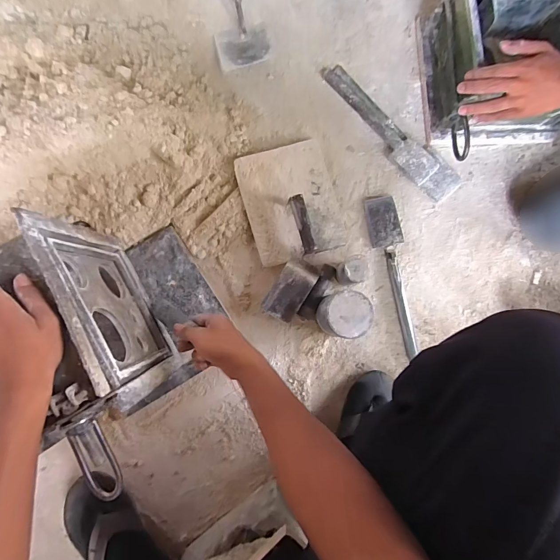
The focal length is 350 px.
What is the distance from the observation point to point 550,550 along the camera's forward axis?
0.23 metres

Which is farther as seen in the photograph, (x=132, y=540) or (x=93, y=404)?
(x=132, y=540)

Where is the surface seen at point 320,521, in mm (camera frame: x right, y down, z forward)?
(37, 220, 316)

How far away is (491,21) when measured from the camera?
1.804ft

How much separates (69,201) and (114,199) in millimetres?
80

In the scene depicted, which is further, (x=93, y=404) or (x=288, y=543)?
(x=288, y=543)

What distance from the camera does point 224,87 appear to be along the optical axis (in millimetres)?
664

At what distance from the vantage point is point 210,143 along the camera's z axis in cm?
62.5

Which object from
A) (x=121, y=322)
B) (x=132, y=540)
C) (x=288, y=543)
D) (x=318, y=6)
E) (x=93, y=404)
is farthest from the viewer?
(x=318, y=6)

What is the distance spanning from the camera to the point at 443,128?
63.7 centimetres

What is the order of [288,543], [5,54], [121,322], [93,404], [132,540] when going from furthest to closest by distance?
1. [5,54]
2. [132,540]
3. [121,322]
4. [288,543]
5. [93,404]

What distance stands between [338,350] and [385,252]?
7.83 inches

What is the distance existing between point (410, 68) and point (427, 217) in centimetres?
29.1

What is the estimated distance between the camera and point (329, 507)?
318 millimetres

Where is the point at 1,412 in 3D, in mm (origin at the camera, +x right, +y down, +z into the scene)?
(-258, 122, 322)

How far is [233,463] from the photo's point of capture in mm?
614

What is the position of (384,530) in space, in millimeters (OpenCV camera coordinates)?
(87, 210, 290)

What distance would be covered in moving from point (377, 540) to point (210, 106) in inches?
26.62

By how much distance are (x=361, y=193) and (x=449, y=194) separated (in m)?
0.16

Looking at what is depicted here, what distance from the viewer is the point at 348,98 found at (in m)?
0.66

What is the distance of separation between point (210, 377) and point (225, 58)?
0.57 m

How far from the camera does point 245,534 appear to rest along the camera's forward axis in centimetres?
53.2

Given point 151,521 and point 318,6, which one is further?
point 318,6
